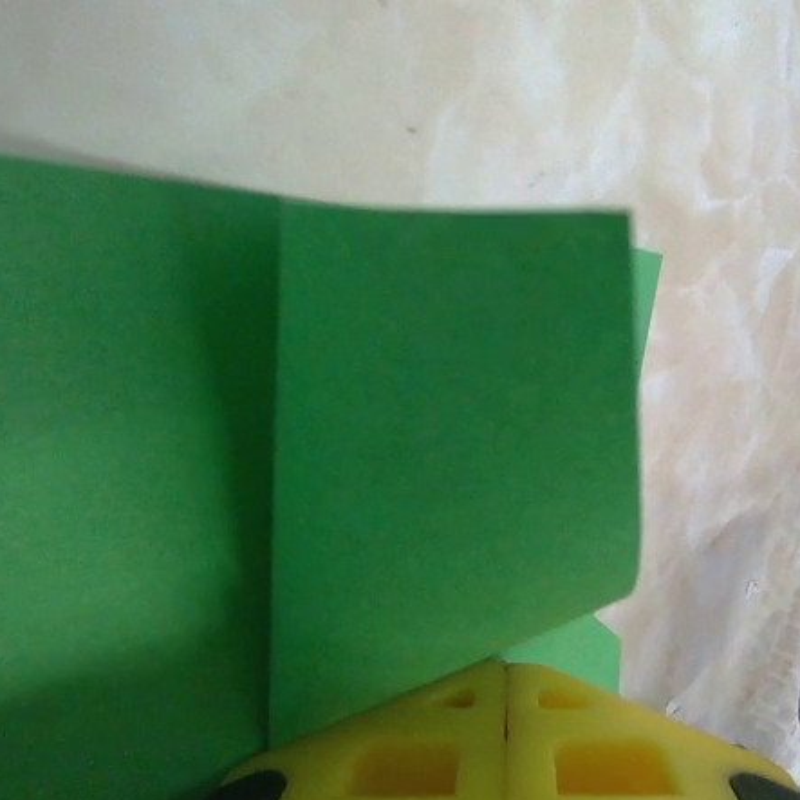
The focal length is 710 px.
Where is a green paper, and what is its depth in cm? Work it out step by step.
Position in the image: (459, 519)
Edges: (453, 669), (463, 216)
Apparent size = √((463 - 453)² + (669 - 216)²) = 453 px
Actual size ≈ 4.3 cm
Distance = focal length · actual size / apparent size = 710 · 4.3 / 453 = 6.7 cm
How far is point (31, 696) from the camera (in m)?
0.049
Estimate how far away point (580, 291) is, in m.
0.062
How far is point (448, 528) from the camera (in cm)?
6.5
